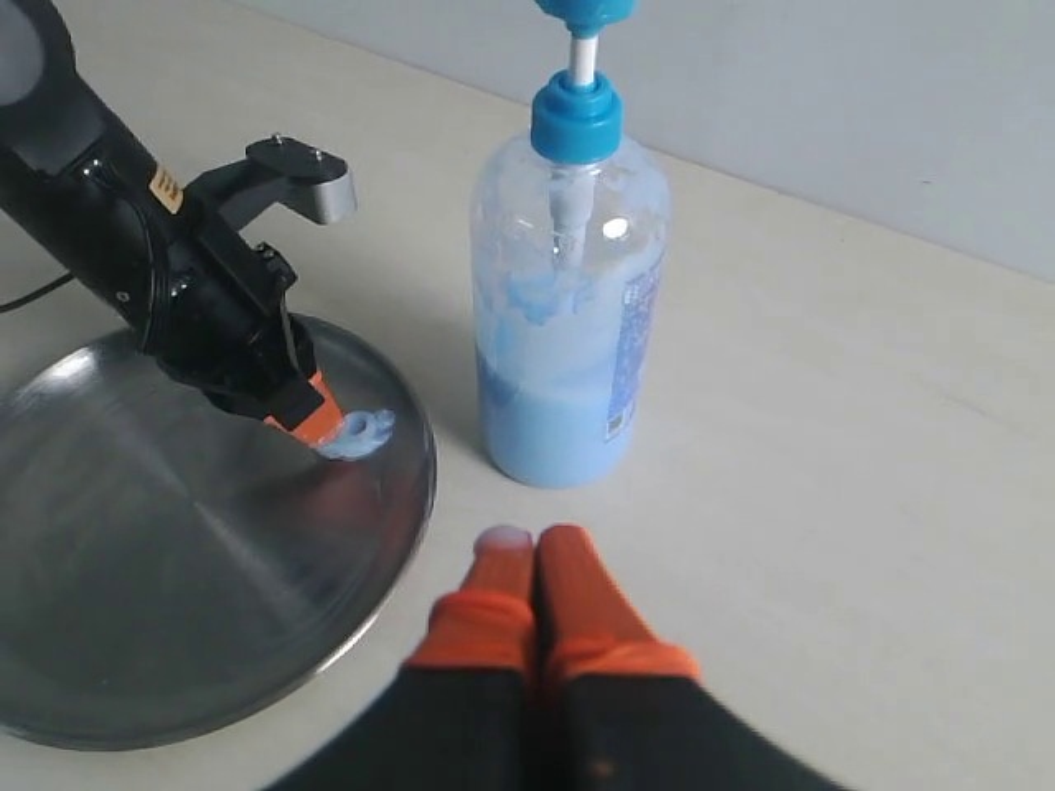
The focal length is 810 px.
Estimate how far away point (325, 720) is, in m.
0.373
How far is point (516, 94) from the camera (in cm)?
71.9
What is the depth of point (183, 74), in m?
0.735
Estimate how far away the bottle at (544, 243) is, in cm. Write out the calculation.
Physical size ≈ 8.7 cm
Endpoints: (470, 243), (666, 243)
Size in pixels = 666 - 470 = 196 px
Depth = focal length * physical size / size in pixels = 810 * 8.7 / 196 = 36.0 cm
